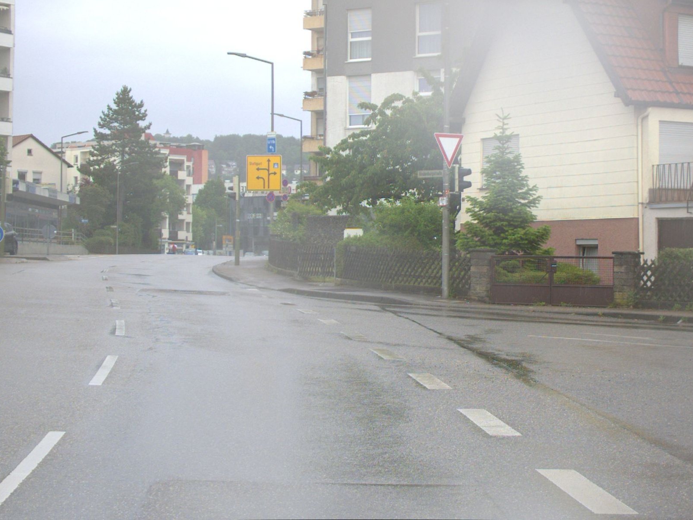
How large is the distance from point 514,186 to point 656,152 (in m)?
3.36

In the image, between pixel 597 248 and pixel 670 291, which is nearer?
pixel 670 291

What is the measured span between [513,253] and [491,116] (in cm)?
726

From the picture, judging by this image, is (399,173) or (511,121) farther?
(399,173)

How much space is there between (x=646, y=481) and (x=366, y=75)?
56330mm

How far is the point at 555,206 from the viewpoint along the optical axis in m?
35.6

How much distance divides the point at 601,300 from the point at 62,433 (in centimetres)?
1986

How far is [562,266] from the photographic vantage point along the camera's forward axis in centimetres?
3000

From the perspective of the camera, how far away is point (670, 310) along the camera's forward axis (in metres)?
28.0

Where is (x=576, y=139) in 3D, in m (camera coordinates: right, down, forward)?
(5.41, -2.81, 34.92)

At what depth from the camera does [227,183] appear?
204 feet

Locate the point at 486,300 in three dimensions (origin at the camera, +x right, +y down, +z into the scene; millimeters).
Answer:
(2927, 838, 31082)

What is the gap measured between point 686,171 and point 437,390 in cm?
2027

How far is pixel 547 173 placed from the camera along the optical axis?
1417 inches

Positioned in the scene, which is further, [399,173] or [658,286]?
[399,173]

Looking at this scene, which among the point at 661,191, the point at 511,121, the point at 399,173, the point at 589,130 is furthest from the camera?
the point at 399,173

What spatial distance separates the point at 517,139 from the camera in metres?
32.5

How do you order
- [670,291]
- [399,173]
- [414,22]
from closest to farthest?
[670,291], [399,173], [414,22]

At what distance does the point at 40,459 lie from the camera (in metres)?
9.59

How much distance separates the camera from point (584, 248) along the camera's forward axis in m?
34.6

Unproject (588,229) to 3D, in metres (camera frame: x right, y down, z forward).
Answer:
(5.63, -0.69, 34.53)

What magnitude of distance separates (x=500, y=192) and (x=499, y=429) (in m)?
26.6

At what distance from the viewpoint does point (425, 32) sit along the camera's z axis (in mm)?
63031
